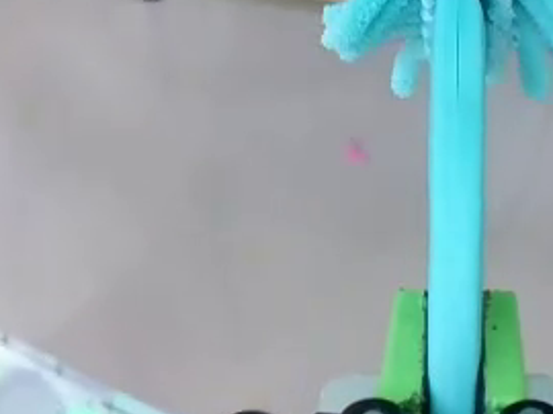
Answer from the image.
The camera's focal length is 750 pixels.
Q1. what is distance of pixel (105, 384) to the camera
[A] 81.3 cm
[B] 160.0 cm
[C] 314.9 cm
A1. [A]

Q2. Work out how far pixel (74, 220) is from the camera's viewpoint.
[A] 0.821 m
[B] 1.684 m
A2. [A]

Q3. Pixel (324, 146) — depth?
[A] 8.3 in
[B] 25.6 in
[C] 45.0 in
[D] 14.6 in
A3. [B]

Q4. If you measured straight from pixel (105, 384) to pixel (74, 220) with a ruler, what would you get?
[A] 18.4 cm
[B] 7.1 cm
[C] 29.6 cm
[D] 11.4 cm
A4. [A]

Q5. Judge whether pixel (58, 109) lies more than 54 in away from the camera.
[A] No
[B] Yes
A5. [A]

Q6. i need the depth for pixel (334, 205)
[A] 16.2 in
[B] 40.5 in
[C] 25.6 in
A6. [C]

